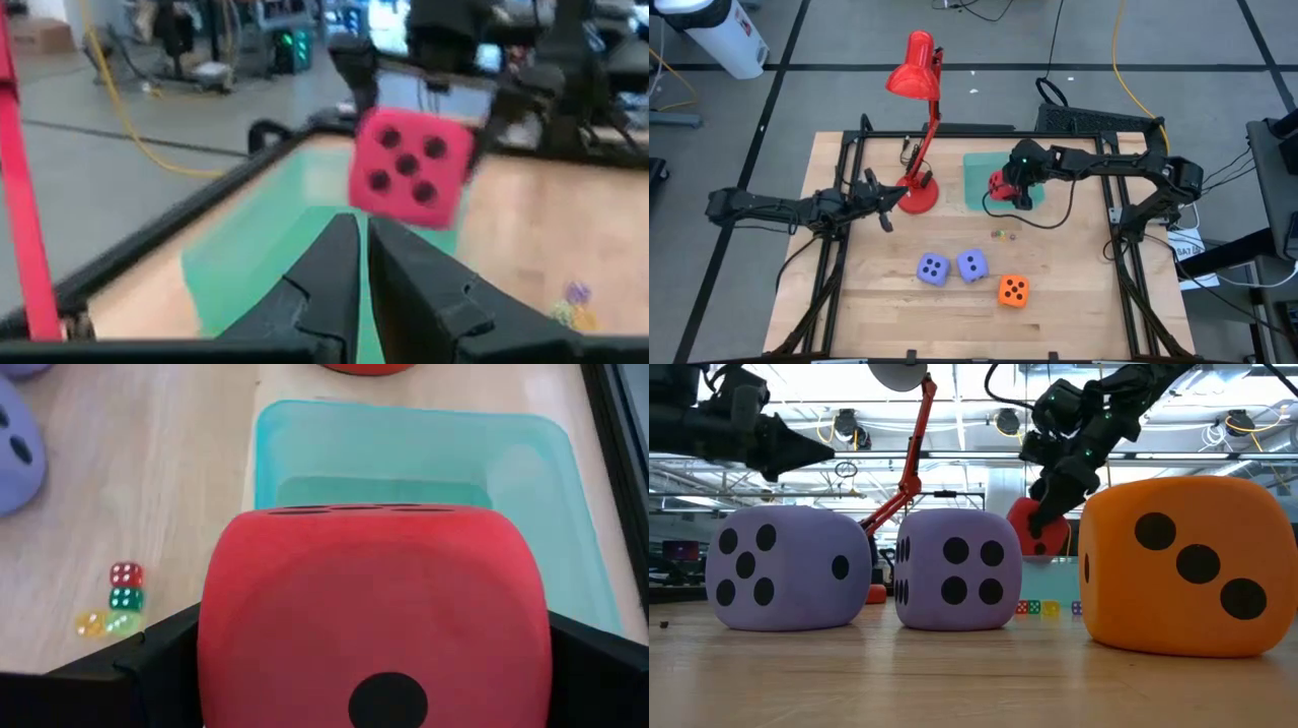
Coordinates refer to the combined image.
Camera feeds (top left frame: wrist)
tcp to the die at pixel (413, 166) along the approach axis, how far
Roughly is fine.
9 inches.

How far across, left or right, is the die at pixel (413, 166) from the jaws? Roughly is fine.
Right by 2 inches.

